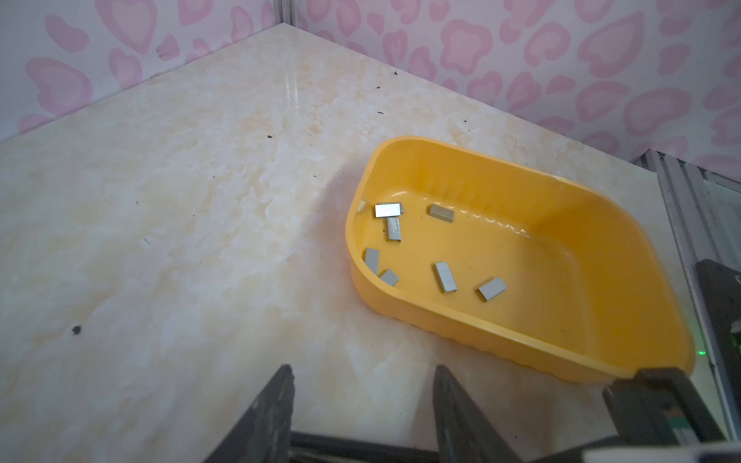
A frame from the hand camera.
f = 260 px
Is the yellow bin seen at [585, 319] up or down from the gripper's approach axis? Down.
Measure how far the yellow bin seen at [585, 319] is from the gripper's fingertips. About 25.0 cm.
